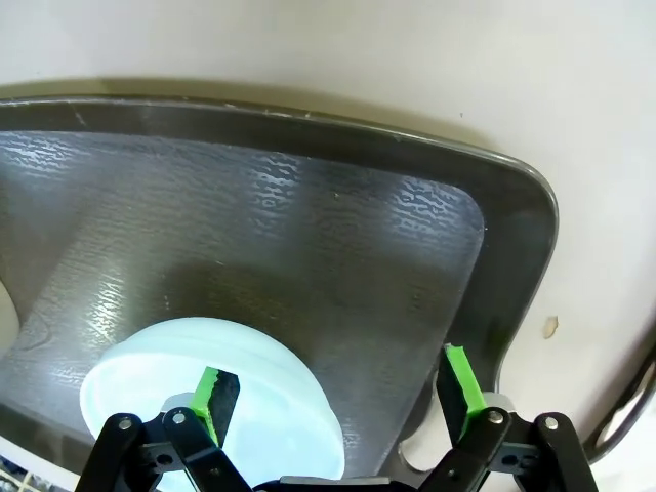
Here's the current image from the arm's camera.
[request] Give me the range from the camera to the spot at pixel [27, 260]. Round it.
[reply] Around 0.16 m
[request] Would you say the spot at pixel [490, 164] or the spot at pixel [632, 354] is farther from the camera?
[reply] The spot at pixel [632, 354]
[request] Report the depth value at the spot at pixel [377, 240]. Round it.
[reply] Around 0.15 m
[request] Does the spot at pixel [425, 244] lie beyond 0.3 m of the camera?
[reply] Nope
